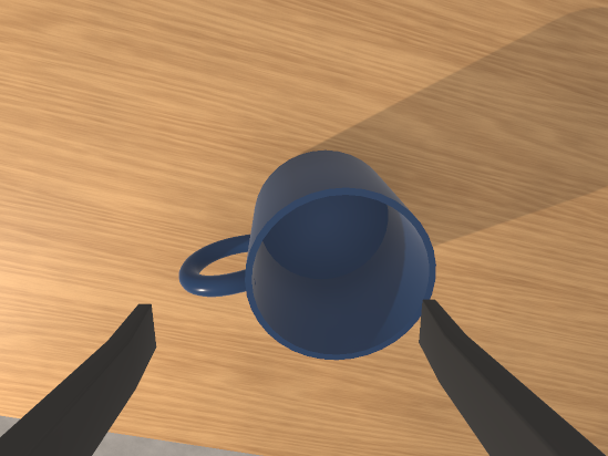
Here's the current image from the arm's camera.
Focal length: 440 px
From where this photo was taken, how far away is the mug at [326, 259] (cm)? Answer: About 27.2 centimeters from the camera.
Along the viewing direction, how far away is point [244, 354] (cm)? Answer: 29.7 centimeters, roughly.
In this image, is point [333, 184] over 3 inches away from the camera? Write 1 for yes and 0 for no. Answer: 1
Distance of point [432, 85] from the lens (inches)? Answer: Roughly 9.5 inches from the viewpoint.
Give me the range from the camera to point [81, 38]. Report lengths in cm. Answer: The camera is 22.4 centimeters from point [81, 38].
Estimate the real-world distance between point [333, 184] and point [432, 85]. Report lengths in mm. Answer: Around 102 millimeters, point to point.
